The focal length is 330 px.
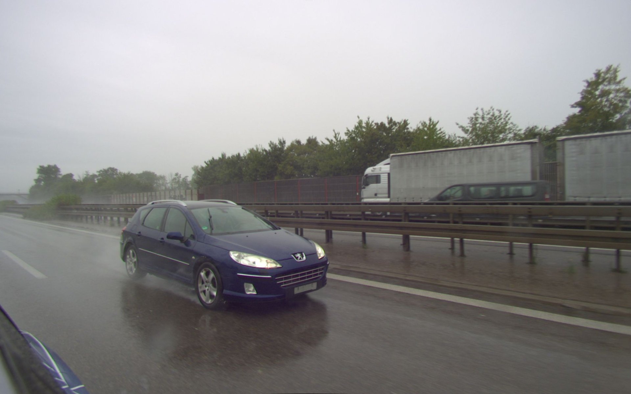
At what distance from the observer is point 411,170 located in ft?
65.6

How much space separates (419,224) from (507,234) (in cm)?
182

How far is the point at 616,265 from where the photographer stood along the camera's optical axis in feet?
19.1

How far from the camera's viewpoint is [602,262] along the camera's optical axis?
6.37 m

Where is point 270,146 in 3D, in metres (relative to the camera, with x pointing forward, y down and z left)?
(43.26, -6.33, 5.28)

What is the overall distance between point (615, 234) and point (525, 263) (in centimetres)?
153

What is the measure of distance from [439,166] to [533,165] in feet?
14.9

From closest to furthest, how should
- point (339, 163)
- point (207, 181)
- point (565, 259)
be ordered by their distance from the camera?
1. point (565, 259)
2. point (339, 163)
3. point (207, 181)

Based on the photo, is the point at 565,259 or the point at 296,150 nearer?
the point at 565,259

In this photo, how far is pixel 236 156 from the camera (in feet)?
158

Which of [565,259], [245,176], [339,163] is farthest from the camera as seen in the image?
[245,176]

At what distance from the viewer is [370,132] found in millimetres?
32362

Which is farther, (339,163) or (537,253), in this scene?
(339,163)

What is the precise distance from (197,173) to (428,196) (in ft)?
145

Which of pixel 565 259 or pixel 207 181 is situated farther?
pixel 207 181

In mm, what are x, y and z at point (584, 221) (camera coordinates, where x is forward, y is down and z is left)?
(6975, 527, -5816)

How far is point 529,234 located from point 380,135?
26415 millimetres

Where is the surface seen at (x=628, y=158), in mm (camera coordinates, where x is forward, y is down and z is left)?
(13698, -1516, -13272)

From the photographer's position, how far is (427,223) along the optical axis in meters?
7.64

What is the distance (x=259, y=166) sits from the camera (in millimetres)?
45159

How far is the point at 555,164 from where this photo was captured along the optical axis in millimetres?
15342

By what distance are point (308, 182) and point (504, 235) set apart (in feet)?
100

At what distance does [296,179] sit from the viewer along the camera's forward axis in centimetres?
3985
